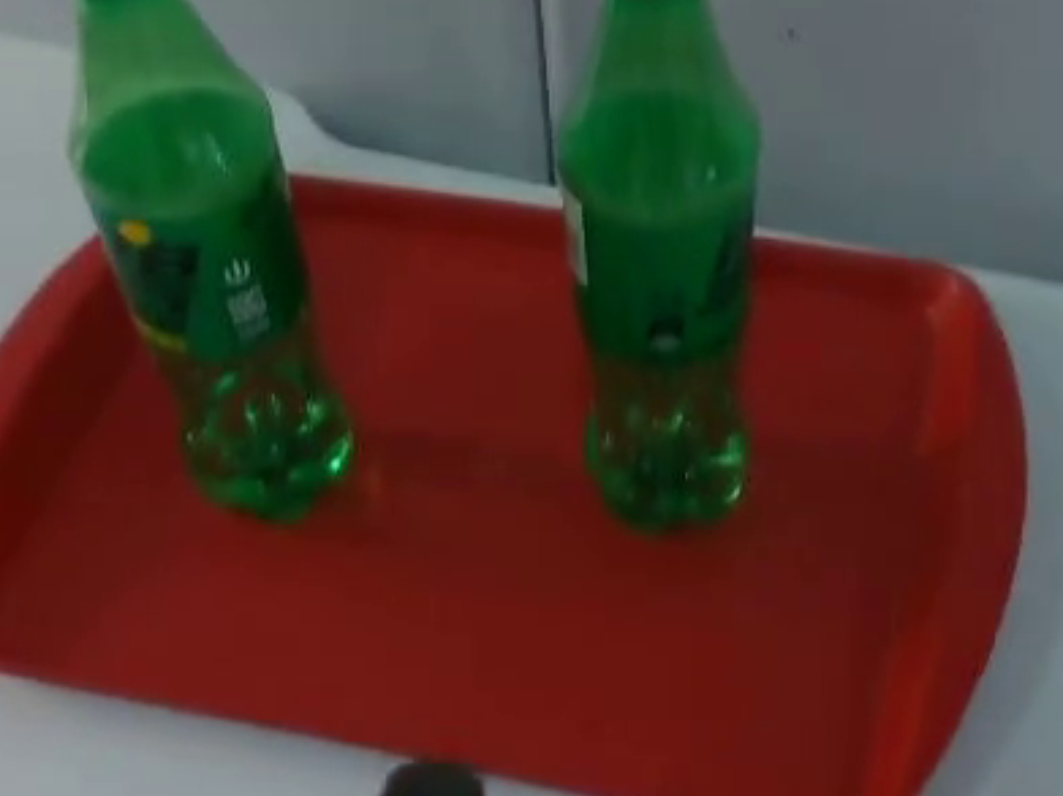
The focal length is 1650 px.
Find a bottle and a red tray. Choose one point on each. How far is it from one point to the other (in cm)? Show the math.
Bottle: at (175, 156), depth ≈ 49.0 cm
Red tray: at (762, 672), depth ≈ 56.4 cm
Offset in the image plane ≈ 24.6 cm
Depth offset = 56.4 − 49.0 = 7.4 cm
Straight-line distance = √(offset in the image plane² + depth offset²) = √(24.6² + 7.4²) = 25.7 cm
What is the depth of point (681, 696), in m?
0.56
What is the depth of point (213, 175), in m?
0.50
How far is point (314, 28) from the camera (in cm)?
75.5
